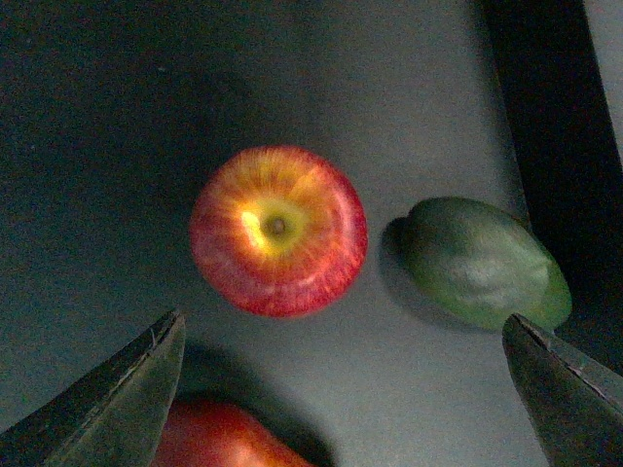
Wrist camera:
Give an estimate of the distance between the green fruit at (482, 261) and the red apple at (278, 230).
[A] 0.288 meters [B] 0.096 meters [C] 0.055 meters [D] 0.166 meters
[B] 0.096 meters
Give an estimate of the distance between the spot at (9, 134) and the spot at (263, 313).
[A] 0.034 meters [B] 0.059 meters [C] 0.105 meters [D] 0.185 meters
[D] 0.185 meters
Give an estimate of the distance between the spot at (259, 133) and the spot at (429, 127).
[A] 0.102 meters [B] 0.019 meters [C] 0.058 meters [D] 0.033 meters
[A] 0.102 meters
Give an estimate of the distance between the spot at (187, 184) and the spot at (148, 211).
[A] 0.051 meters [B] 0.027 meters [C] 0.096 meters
[B] 0.027 meters
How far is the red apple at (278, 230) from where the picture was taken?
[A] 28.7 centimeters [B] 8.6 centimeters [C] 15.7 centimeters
[C] 15.7 centimeters
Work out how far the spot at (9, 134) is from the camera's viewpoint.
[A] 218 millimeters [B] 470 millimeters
[A] 218 millimeters
